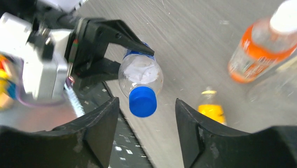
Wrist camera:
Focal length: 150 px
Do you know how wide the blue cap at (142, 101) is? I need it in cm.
My estimate is 2.9 cm.
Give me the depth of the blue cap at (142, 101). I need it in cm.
It's 15.7 cm away.
